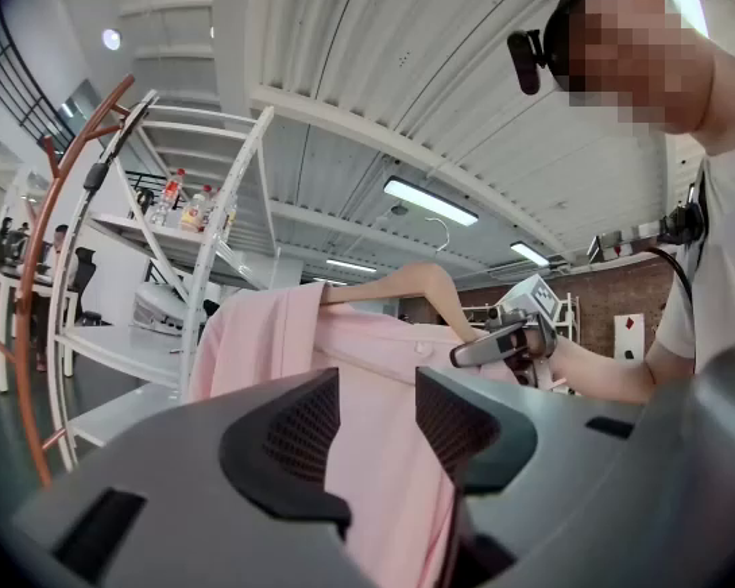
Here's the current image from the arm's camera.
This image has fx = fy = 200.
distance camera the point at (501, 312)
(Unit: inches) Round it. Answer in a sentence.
Measured from the camera, the point at (501, 312) is 11 in away.
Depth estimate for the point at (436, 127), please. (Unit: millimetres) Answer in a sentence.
Measured from the camera, the point at (436, 127) is 1386 mm away.
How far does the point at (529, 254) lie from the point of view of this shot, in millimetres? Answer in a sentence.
From the lens, the point at (529, 254) is about 2779 mm away.
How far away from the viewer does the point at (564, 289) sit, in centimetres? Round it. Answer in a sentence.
The point at (564, 289) sits 352 cm from the camera.
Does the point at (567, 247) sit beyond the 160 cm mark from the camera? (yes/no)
Yes
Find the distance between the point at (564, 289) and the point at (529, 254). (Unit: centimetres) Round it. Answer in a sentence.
The Euclidean distance from the point at (564, 289) to the point at (529, 254) measures 205 cm.
